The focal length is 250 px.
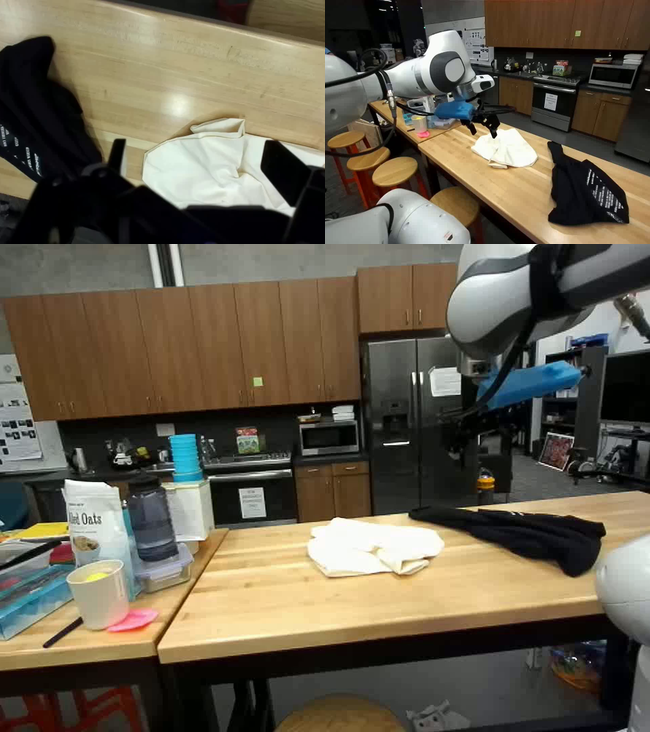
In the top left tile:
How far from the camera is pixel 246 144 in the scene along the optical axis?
0.493 meters

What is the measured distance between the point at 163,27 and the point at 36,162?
0.416 metres

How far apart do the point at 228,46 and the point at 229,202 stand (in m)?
0.351

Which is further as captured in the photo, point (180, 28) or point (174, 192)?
point (174, 192)

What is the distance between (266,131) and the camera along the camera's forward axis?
48.8cm

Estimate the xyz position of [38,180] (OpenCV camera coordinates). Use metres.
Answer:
(-0.323, 0.152, 0.627)

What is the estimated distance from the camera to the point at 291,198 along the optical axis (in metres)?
0.135

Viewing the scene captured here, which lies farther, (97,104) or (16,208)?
(16,208)

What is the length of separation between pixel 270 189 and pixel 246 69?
26.2 cm

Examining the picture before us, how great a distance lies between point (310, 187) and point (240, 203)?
504 millimetres

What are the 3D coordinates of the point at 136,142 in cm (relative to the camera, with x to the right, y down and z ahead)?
(-5.6, 4.5, 54.0)

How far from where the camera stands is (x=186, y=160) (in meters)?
0.542

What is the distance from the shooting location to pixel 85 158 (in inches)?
21.15

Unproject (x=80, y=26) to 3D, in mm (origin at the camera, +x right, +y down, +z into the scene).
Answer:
(-137, -161, 412)

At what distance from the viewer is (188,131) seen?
508mm

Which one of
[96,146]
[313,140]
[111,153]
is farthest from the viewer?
[96,146]

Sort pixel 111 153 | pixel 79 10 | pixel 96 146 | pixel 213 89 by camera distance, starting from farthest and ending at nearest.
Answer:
pixel 96 146
pixel 213 89
pixel 79 10
pixel 111 153

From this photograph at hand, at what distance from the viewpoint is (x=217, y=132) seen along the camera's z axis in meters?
0.465

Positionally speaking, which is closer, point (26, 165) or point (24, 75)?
point (24, 75)

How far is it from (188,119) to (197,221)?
1.368 ft

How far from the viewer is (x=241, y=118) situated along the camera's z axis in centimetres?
47.7

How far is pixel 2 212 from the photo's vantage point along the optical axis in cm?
257.7

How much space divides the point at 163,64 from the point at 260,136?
0.238 meters
